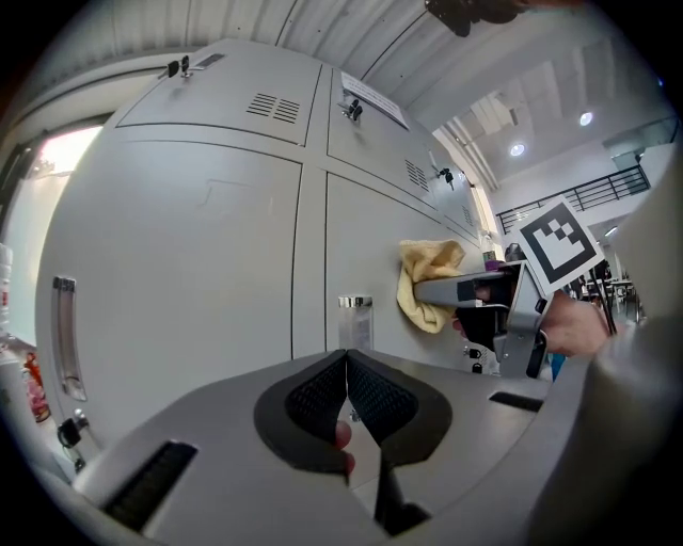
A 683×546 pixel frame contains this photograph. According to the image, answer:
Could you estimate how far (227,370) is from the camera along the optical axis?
9.6cm

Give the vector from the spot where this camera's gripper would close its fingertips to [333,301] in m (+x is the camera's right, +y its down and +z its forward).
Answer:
(-0.017, -0.026, 0.042)

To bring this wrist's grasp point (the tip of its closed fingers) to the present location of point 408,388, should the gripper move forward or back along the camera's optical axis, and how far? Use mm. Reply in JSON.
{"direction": "back", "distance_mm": 51}

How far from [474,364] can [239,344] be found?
41.6cm

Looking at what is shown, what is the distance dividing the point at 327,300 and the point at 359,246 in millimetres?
71

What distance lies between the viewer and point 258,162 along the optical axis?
135mm

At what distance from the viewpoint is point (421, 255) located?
164 millimetres

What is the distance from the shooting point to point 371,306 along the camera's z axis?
0.569 ft

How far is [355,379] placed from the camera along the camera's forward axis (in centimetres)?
9.1

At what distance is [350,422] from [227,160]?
297 mm

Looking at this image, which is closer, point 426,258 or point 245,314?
point 245,314

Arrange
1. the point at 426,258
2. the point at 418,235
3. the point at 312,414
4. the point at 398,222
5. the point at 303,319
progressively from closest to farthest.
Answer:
the point at 312,414, the point at 303,319, the point at 426,258, the point at 398,222, the point at 418,235

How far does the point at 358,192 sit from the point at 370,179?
1.68 inches

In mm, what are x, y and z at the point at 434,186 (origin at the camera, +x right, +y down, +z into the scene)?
(224, -212, 334)

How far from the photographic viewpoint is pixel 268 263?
12.7cm

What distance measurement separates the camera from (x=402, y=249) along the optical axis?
0.577 ft

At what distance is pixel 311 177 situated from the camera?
163 millimetres

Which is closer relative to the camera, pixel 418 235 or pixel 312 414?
pixel 312 414

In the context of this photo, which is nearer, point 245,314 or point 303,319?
point 245,314

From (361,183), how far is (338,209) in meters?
0.06

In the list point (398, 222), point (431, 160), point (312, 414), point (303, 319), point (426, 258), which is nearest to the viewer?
point (312, 414)

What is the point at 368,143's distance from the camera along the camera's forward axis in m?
0.23

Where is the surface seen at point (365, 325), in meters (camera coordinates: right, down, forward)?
(0.024, 0.057, 0.165)

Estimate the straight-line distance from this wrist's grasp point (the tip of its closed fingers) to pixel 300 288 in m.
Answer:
0.07

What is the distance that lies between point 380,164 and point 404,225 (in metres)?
0.11

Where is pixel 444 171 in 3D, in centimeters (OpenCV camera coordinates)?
(26.4, -26.4, 33.7)

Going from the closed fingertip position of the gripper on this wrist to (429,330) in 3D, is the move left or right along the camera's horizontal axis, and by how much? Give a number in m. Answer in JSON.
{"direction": "right", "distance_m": 0.100}
